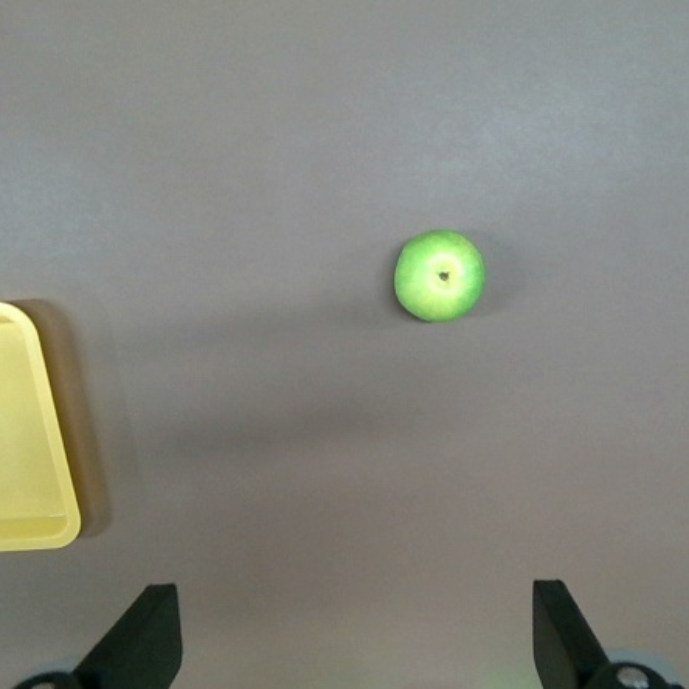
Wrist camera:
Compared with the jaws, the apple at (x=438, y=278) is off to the right.
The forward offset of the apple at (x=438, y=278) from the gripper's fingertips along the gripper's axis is 35.4 cm.
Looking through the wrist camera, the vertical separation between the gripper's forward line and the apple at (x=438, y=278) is 10.0 cm up.
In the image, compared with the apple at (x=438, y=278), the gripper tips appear lower.
